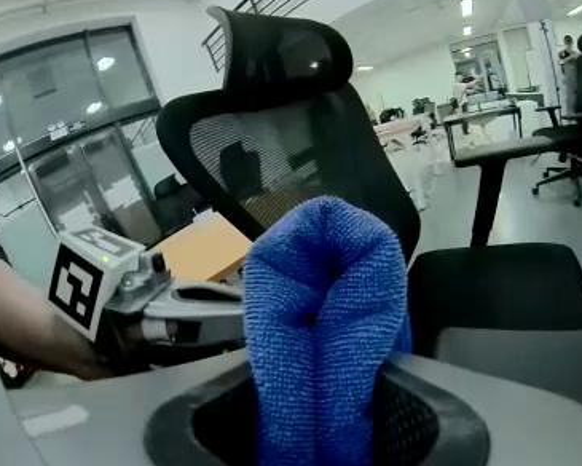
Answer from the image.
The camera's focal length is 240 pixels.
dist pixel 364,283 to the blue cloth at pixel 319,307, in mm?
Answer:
17 mm
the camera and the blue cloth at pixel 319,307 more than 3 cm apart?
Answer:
Yep
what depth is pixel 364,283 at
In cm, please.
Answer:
7.6 cm
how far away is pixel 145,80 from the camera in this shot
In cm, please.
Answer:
400.4 cm
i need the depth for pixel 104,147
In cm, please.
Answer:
359.9 cm
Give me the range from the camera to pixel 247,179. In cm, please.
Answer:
33.2 cm
